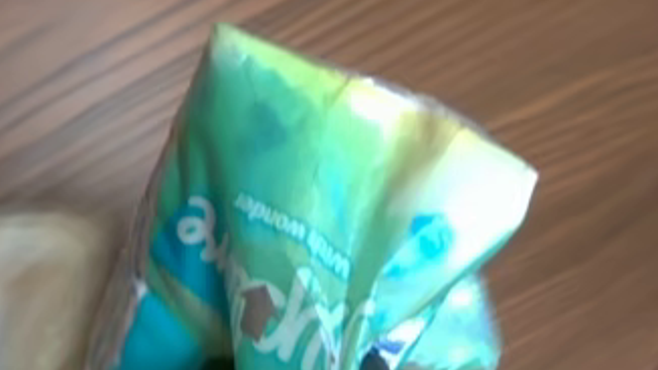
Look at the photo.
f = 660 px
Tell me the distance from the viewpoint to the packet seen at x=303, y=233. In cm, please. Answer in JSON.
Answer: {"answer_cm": 7.7}
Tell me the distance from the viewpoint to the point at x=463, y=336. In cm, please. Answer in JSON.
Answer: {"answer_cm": 30.9}
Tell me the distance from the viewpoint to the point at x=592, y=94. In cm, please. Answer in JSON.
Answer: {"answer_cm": 38.3}
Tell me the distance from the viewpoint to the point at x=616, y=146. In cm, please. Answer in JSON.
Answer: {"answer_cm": 38.8}
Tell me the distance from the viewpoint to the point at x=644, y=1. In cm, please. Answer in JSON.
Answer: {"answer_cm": 40.4}
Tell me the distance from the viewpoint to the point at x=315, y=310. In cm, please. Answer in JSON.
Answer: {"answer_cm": 7.6}
